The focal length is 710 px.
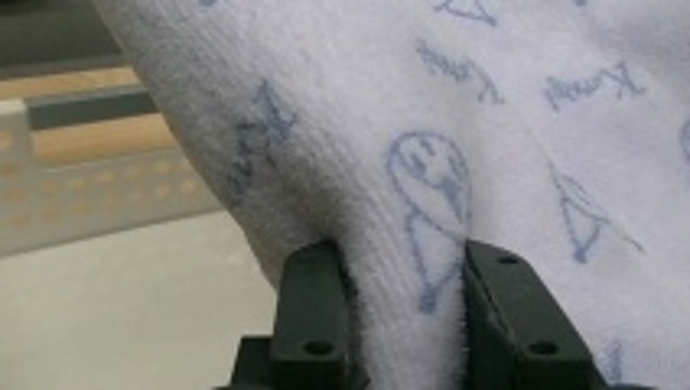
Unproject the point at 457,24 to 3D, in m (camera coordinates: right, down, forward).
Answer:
(0.023, -0.034, 0.147)

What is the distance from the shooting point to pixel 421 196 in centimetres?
9.3

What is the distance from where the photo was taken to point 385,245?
3.55 inches

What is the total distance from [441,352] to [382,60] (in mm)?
41

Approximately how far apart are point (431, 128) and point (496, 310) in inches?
1.09

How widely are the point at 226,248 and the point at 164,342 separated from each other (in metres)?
0.073

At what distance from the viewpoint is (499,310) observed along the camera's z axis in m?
0.082

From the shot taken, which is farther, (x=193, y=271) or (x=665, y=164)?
(x=193, y=271)

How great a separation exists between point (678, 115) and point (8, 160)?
11.46 inches

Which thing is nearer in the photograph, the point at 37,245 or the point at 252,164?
the point at 252,164

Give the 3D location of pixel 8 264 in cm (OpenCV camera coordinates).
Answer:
(-17.2, 3.6, 35.5)

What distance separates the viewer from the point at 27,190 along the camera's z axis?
0.346 m

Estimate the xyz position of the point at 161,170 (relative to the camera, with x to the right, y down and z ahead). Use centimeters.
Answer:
(-9.9, -1.3, 38.1)

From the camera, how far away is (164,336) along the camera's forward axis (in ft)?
1.104

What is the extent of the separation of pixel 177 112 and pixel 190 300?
0.271 m

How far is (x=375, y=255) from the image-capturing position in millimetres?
90

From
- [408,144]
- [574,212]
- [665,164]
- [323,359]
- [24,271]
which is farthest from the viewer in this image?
[24,271]

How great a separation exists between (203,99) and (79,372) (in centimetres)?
25.6

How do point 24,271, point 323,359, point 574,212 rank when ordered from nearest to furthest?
point 323,359
point 574,212
point 24,271

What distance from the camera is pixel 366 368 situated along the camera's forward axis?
0.290 feet

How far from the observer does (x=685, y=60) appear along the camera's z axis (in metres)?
0.167

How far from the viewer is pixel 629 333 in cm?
11.2

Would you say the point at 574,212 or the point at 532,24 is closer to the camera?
the point at 574,212
